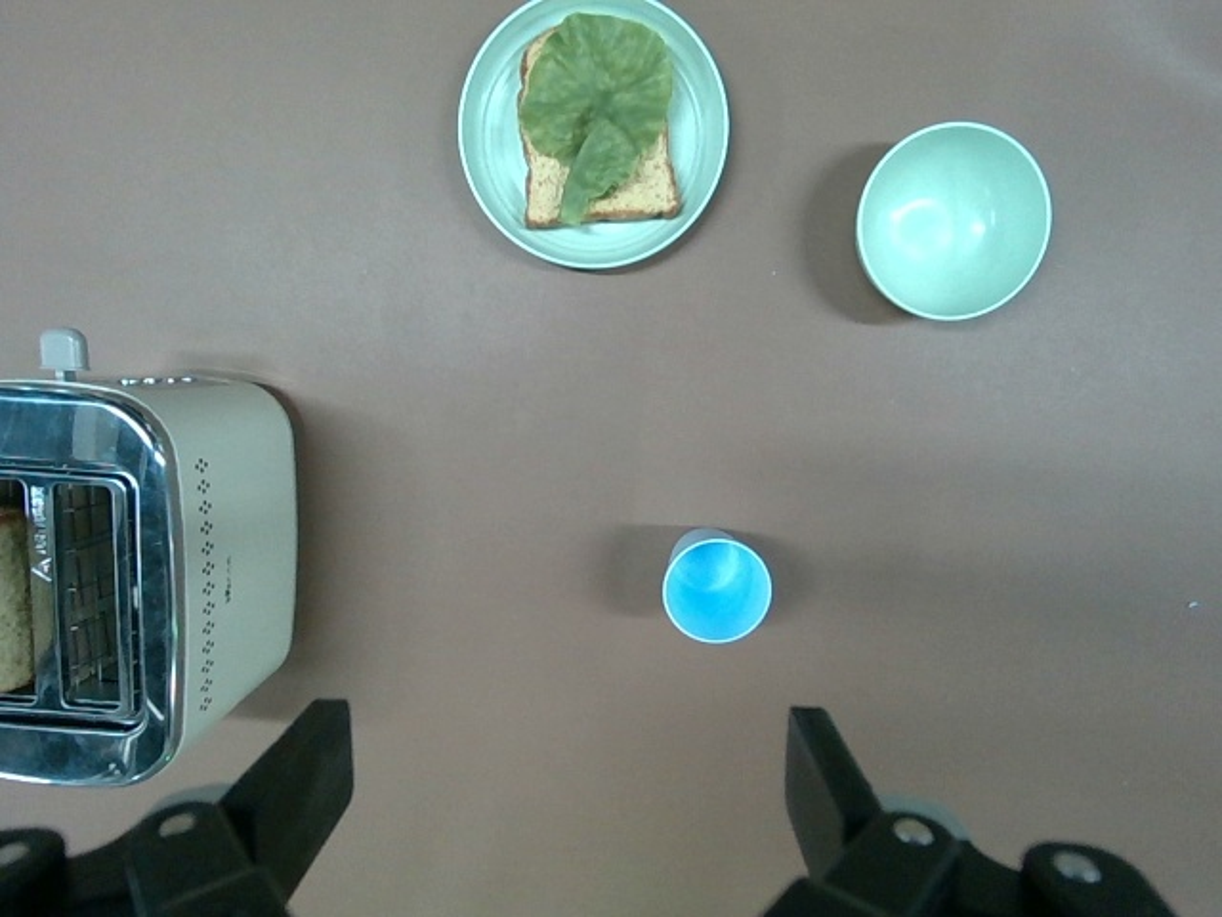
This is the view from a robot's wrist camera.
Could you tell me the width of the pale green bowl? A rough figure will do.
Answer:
13 centimeters
